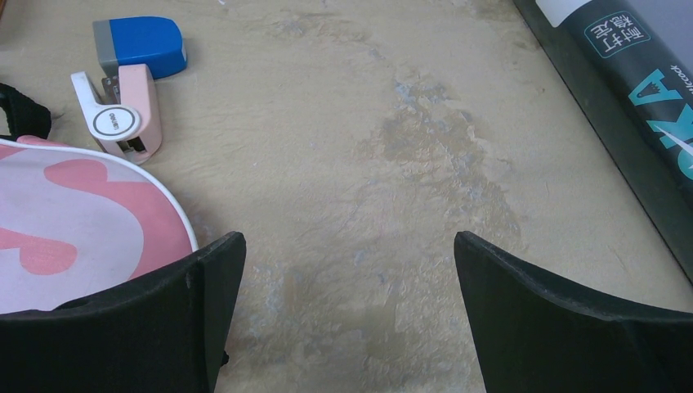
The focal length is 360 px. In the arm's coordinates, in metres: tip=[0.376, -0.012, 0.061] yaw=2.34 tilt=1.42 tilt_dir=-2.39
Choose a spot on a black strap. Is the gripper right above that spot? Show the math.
Black strap: at (27, 115)
Going straight down, the gripper lands at: (339, 280)
Gap right in the image ≈ -0.180 m
Gap up in the image ≈ 0.080 m
Image right, in the arm's axes = (cos(yaw), sin(yaw)) = (cos(2.34), sin(2.34)) = (-0.696, 0.718)
Image up, in the arm's axes = (-sin(yaw), cos(yaw)) = (-0.718, -0.696)
Move = gap right × image right + gap up × image up = -0.180 × (-0.696, 0.718) + 0.080 × (-0.718, -0.696) = (0.068, -0.185) m
New position = tip + move = (0.376, -0.012) + (0.068, -0.185) = (0.444, -0.197) m
Length of the move = √(0.068² + (-0.185)²) = 0.197 m
Lined up (within 0.02 m)? 0.197 ≥ 0.02, so no
